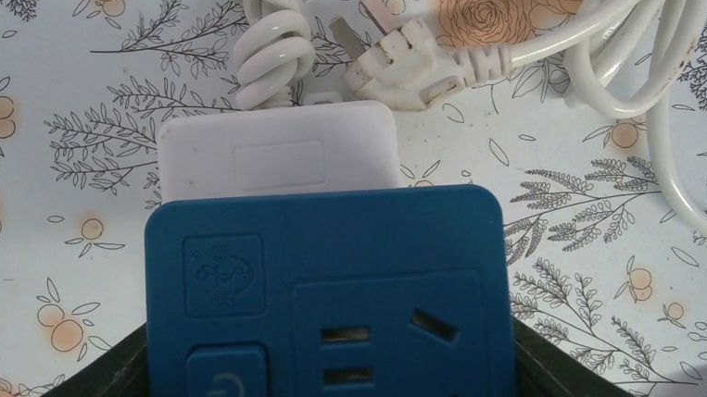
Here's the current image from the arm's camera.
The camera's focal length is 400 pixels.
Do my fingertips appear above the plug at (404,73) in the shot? No.
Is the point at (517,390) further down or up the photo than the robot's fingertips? The point at (517,390) is further down in the photo.
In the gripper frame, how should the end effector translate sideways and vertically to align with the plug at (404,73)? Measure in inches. Go 0.9 in right and 1.8 in up.
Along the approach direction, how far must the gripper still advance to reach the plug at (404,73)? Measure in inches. About 2.5 in along the axis.
